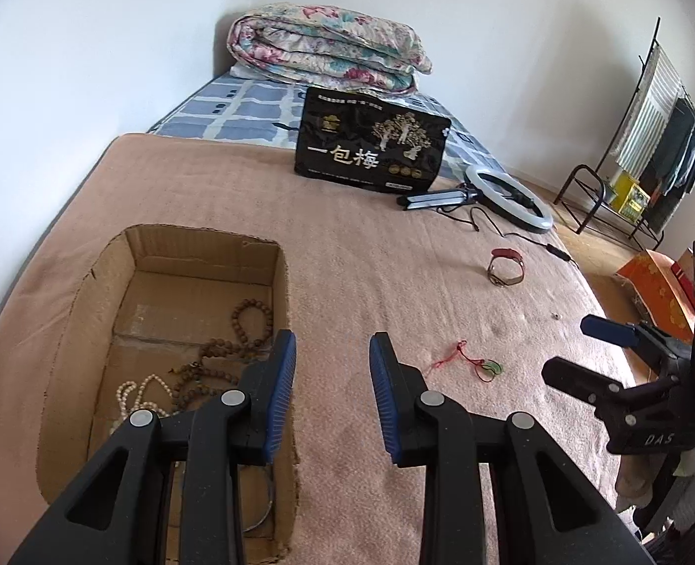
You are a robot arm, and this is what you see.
The picture puts point 99,141 at a depth of 35.3 centimeters.
From where the picture was taken, point 82,322 is about 17.9 centimeters away.
From the lens, point 262,248 is about 27.2 centimeters away.
Judging by eye, point 178,405 is 20.5 centimeters from the camera.
Comparing point 288,87 with point 457,474, the nearer to the camera is point 457,474.
